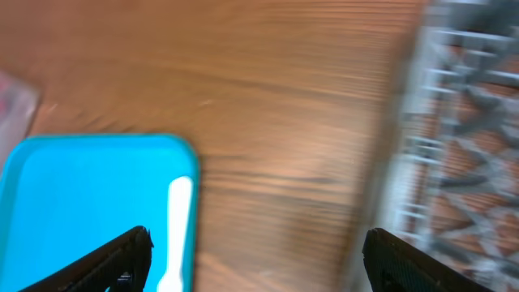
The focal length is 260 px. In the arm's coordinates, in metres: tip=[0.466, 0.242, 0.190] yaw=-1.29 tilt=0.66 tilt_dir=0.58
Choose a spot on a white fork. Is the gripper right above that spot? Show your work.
White fork: at (181, 186)
Going straight down, the gripper lands at: (297, 212)
Offset right in the image ≈ -0.137 m
Offset up in the image ≈ 0.027 m
Image right, in the arm's axes = (cos(yaw), sin(yaw)) = (cos(-1.29), sin(-1.29)) = (0.277, -0.961)
Image up, in the arm's axes = (-sin(yaw), cos(yaw)) = (0.961, 0.277)
Move = offset right × image right + offset up × image up = -0.137 × (0.277, -0.961) + 0.027 × (0.961, 0.277) = (-0.012, 0.139) m
New position = tip + move = (0.466, 0.242) + (-0.012, 0.139) = (0.454, 0.381) m
Length of the move = √((-0.012)² + 0.139²) = 0.140 m
Lined up (within 0.02 m)? 0.140 ≥ 0.02, so no
